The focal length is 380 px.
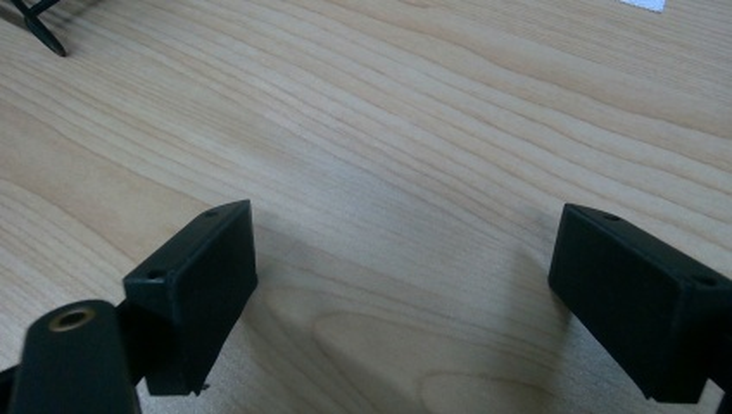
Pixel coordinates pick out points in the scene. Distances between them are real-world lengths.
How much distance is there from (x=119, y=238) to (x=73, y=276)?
0.015m

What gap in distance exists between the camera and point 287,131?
0.412 feet

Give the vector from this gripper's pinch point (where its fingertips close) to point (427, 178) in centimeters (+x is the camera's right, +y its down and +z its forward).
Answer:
(1.1, -1.5, 0.5)

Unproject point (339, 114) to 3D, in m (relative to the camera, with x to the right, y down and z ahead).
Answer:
(-0.009, -0.032, 0.129)

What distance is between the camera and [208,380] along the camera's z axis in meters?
0.091

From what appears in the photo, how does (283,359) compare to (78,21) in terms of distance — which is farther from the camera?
(78,21)

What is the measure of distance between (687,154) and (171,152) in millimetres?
169

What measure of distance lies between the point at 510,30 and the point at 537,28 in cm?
1.1

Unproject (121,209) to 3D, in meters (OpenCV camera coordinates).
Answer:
(-0.073, 0.001, 0.112)

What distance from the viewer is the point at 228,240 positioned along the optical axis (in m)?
0.076

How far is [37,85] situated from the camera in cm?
13.5

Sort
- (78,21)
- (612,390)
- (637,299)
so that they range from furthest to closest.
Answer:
(78,21) → (612,390) → (637,299)

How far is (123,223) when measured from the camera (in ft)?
0.363

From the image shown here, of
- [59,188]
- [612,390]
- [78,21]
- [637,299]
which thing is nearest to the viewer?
[637,299]

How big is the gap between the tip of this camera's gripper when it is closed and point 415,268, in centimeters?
1.4

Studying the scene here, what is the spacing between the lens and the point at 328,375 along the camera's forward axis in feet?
0.303

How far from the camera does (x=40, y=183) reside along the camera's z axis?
0.382ft

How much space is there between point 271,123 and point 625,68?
13.2cm

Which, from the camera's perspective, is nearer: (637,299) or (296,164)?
(637,299)

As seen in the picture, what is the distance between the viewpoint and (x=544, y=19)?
0.498ft

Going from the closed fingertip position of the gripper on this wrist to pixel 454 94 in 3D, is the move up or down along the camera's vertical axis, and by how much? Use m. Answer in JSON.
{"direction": "up", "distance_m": 0.047}

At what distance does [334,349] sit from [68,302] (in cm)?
7.3

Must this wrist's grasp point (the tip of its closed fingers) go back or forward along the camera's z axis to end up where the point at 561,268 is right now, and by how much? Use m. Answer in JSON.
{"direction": "back", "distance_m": 0.025}

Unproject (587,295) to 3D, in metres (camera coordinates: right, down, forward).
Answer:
(0.047, 0.019, 0.078)

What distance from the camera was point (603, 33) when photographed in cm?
14.8

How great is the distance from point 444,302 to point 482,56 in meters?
0.096
